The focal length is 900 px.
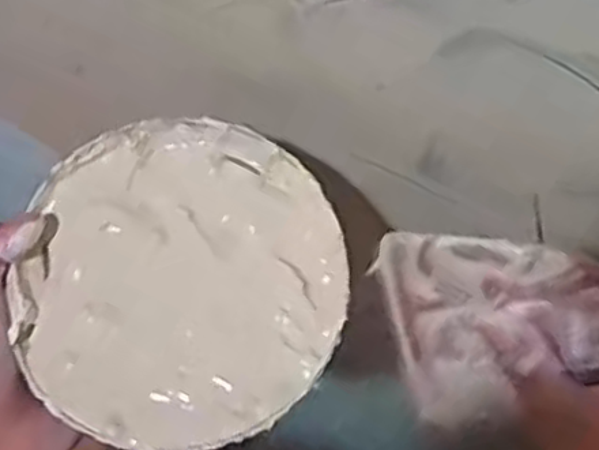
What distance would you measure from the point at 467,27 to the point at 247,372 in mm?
175

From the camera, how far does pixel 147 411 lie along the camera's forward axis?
39.2cm

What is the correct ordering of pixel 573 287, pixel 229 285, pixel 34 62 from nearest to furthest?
1. pixel 573 287
2. pixel 229 285
3. pixel 34 62

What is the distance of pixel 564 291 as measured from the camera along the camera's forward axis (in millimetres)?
375

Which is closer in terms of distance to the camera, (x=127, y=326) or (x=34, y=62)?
(x=127, y=326)

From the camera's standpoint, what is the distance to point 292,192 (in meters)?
0.419

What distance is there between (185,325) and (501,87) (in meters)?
0.175

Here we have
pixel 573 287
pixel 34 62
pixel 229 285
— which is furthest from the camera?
pixel 34 62

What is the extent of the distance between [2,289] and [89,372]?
0.055 metres

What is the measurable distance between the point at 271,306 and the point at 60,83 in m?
0.195

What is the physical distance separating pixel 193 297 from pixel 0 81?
21.4 cm

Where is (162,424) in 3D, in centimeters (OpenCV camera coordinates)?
(-5.9, 8.5, 39.1)

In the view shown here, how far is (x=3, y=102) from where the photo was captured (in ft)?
1.816

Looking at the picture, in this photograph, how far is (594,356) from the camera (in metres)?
0.400

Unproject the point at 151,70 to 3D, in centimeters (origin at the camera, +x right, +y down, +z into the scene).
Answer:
(-7.7, -8.0, 46.4)

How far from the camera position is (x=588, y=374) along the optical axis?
0.403 metres

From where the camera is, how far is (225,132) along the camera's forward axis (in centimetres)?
42.7

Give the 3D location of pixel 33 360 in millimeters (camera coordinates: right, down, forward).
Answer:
(-116, 59, 397)

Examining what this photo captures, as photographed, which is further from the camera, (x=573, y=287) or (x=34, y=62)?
(x=34, y=62)

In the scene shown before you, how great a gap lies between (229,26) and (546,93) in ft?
0.480

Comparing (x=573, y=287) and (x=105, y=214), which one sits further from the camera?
(x=105, y=214)

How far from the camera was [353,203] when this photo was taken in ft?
1.666

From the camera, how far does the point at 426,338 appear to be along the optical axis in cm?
41.6
